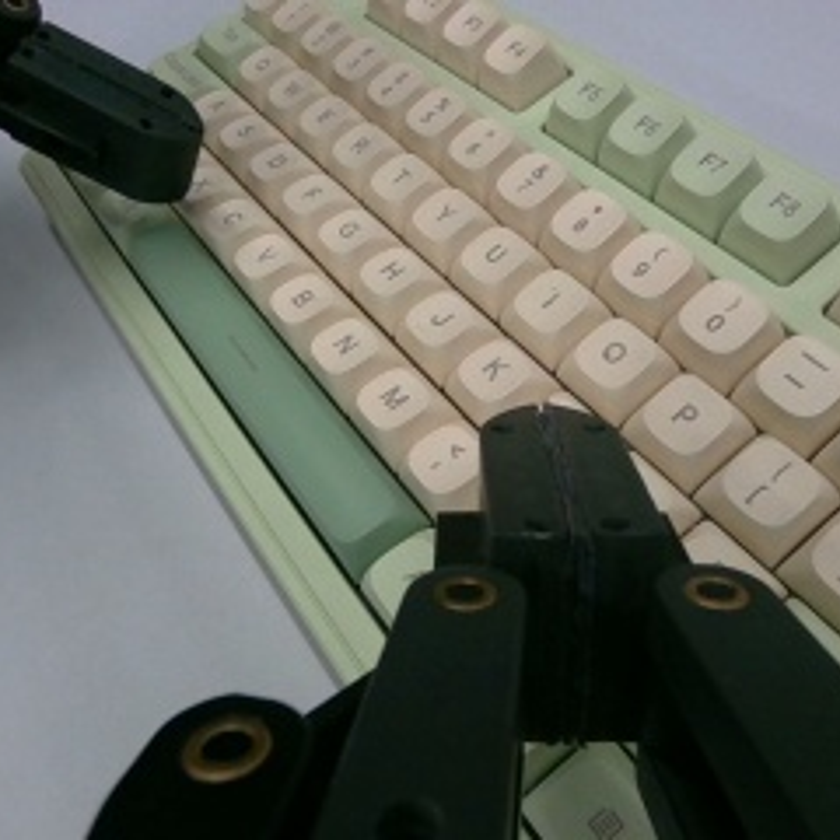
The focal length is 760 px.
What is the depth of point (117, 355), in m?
0.217
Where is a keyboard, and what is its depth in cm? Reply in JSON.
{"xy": [477, 236], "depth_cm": 17.2}
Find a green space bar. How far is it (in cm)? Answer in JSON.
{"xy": [358, 509], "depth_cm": 14.4}
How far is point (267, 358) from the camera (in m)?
0.167
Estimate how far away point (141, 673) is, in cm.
16.3
